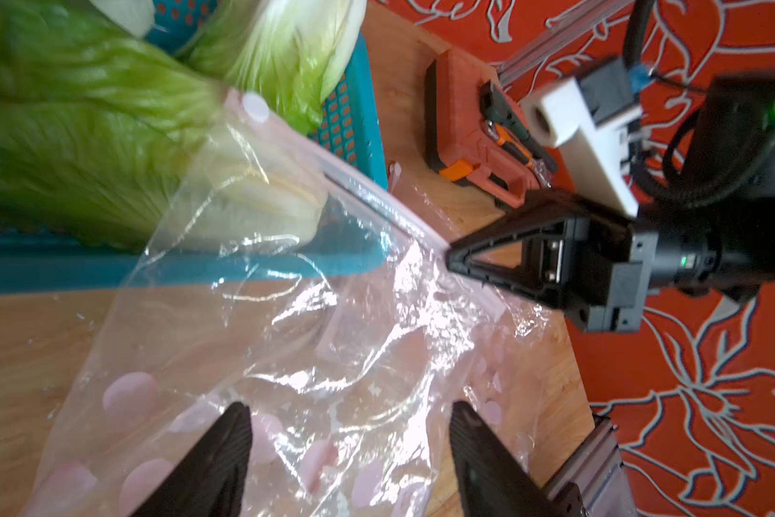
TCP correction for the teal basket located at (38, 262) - Left: 12.5 centimetres, up: 2.2 centimetres.
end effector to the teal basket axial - 4.7 centimetres.
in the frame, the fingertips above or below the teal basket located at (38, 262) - Below.
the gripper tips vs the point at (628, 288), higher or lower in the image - Lower.
